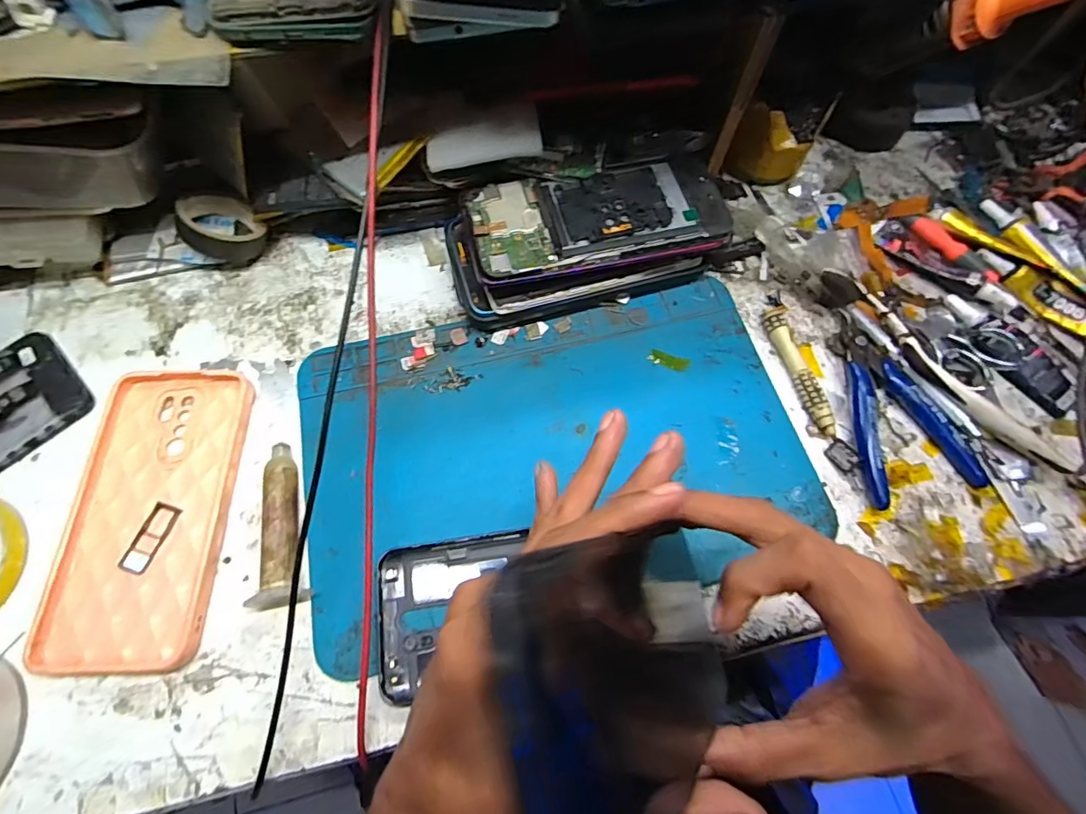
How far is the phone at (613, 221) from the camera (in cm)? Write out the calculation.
Opposite edges: (472, 239), (724, 202)
True size across the line of sight ≈ 16.0 cm
Size in the image = √((724 − 472)² + (239 − 202)²) = 255 px
Focal length ≈ 510 px
Distance from the camera = focal length × true size ÷ size in the image = 510 × 16.0 ÷ 255 = 32.0 cm
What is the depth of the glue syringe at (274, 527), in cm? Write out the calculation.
Opposite edges: (286, 443), (261, 611)
True size across the line of sight ≈ 9.4 cm
Size in the image = √((286 − 261)² + (611 − 443)²) = 170 px
Distance from the camera = focal length × true size ÷ size in the image = 510 × 9.4 ÷ 170 = 28.2 cm
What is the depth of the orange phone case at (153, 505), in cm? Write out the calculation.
Opposite edges: (175, 371), (105, 675)
True size across the line of sight ≈ 17.7 cm
Size in the image = √((175 − 105)² + (675 − 371)²) = 312 px
Distance from the camera = focal length × true size ÷ size in the image = 510 × 17.7 ÷ 312 = 28.9 cm
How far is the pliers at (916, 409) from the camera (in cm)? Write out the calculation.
Opposite edges: (842, 318), (990, 487)
True size across the line of sight ≈ 14.2 cm
Size in the image = √((990 − 842)² + (487 − 318)²) = 225 px
Distance from the camera = focal length × true size ÷ size in the image = 510 × 14.2 ÷ 225 = 32.2 cm
